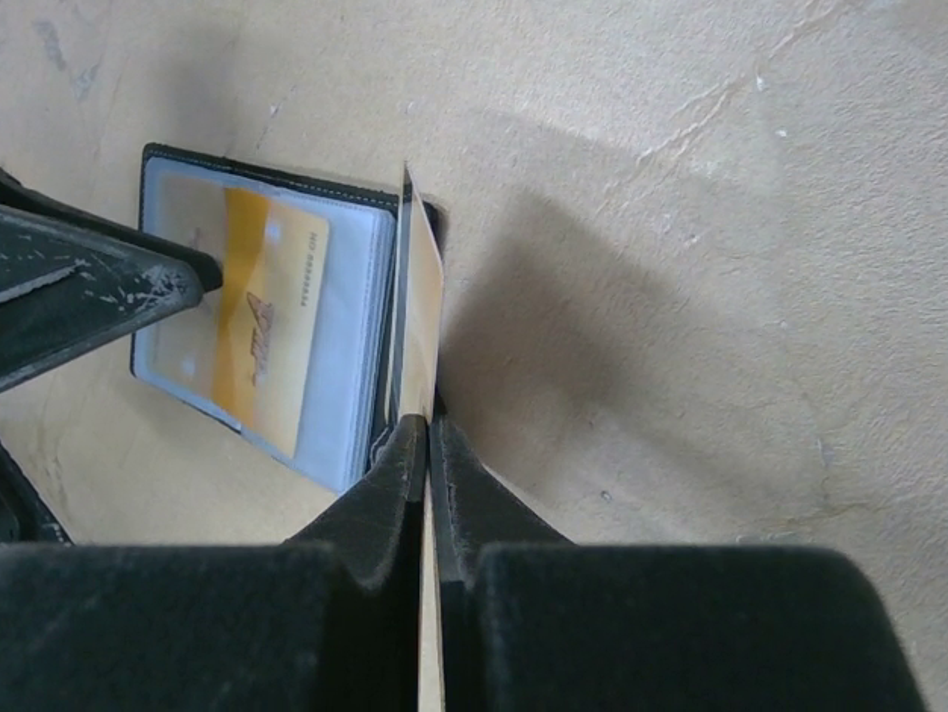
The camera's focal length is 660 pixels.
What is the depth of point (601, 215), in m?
0.164
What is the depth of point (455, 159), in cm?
18.9
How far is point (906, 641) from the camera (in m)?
0.134
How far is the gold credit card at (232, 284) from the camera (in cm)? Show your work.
True size ≈ 8.5 cm
Edge pixels: (214, 403), (248, 189)
Size in pixels = sqrt((248 - 214)^2 + (403 - 189)^2) = 217 px
Depth = focal length * true size / size in pixels = 660 * 8.5 / 217 = 25.9 cm
